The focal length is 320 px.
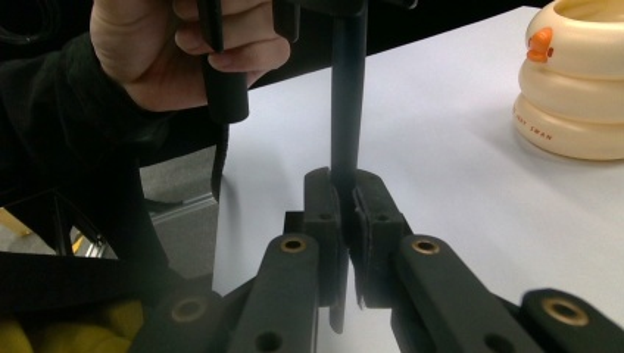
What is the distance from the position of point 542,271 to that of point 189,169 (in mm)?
1817

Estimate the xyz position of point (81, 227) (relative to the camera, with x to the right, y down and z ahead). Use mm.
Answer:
(-947, 212, 1306)

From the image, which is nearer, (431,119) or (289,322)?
(289,322)

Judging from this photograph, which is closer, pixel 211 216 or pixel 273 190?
pixel 273 190

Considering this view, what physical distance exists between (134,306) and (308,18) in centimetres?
65.3

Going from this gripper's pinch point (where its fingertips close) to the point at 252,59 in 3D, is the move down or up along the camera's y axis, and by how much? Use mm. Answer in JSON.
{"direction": "up", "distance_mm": 73}

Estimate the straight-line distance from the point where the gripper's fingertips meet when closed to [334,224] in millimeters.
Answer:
35

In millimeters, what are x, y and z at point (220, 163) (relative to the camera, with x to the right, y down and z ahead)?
(-105, -14, 367)

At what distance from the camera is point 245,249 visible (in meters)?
0.258

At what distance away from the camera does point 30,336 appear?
0.931ft

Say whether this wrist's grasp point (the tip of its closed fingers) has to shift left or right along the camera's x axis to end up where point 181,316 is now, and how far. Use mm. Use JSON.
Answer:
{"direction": "left", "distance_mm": 31}

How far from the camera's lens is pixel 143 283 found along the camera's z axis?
0.354 m

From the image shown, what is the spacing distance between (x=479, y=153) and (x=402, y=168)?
0.215 feet

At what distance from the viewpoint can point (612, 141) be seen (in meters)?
0.220

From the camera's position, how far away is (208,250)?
1.273 meters

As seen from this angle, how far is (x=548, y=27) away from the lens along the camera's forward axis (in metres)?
0.214

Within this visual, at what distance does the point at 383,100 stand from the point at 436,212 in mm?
190

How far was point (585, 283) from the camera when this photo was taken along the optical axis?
176 mm

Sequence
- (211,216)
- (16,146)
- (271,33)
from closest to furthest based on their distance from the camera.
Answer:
(271,33) → (16,146) → (211,216)

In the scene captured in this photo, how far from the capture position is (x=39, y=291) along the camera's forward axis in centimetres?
26.7

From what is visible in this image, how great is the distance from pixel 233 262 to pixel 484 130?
25.4cm

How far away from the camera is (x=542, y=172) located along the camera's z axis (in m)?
0.242

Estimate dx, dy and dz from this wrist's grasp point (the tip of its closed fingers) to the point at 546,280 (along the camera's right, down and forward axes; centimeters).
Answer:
(12.6, 5.4, 7.0)

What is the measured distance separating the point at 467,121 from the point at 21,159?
1.399 ft

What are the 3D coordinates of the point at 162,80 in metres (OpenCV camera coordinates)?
(-0.097, -0.062, 0.207)

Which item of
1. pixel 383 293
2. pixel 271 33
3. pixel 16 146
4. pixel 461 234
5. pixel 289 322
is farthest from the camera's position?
pixel 16 146
